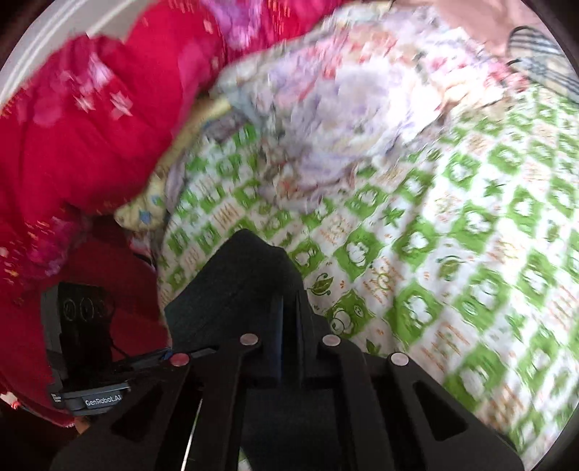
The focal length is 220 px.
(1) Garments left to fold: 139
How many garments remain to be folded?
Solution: 139 garments.
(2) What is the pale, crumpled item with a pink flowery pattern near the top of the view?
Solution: A piece of floral cloth.
(3) Of the two, the spot at pixel (359, 203) and the spot at pixel (386, 367), which one is farther back?
Solution: The spot at pixel (359, 203)
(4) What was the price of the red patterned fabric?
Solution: The photo cannot show its price.
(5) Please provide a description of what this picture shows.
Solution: A black gripper is positioned in front of a dark piece of cloth on a green and white patterned fabric, with crumpled red and pale floral cloths lying beyond it.
